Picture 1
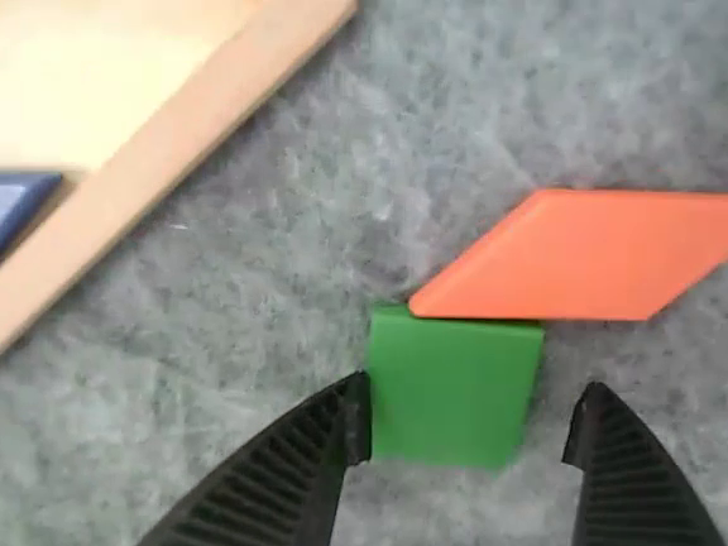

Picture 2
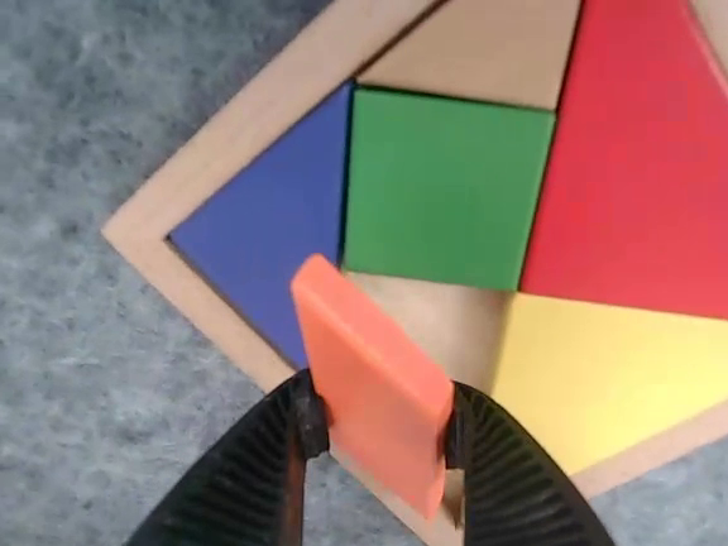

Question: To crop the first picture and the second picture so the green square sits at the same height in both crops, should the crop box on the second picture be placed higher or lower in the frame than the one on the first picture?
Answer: higher

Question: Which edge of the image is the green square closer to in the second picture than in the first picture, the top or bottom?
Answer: top

